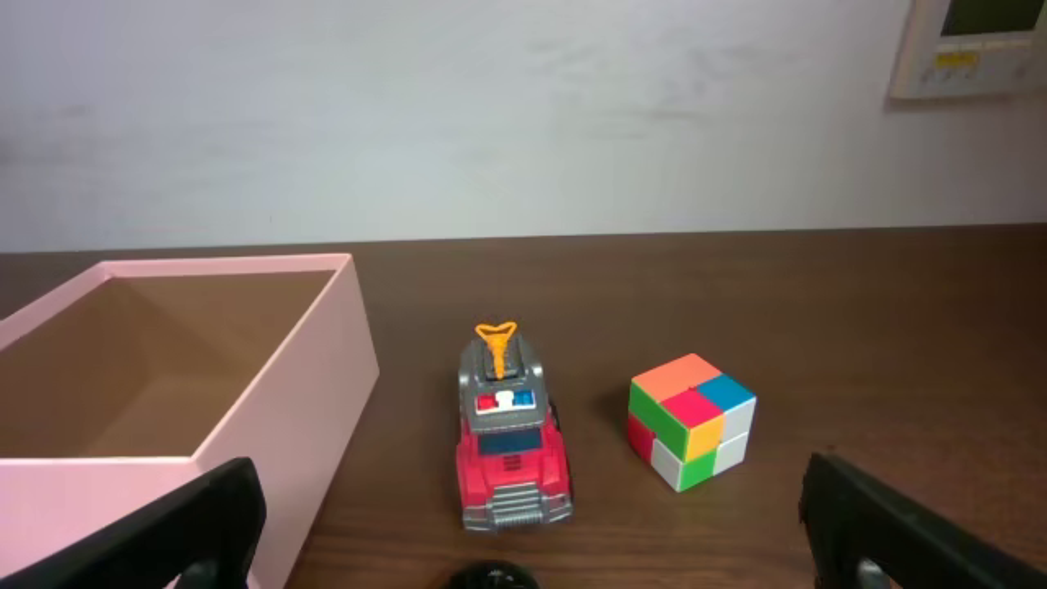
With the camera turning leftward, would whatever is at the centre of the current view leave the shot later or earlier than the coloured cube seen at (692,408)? later
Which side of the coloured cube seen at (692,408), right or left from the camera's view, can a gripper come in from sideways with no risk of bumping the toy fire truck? right
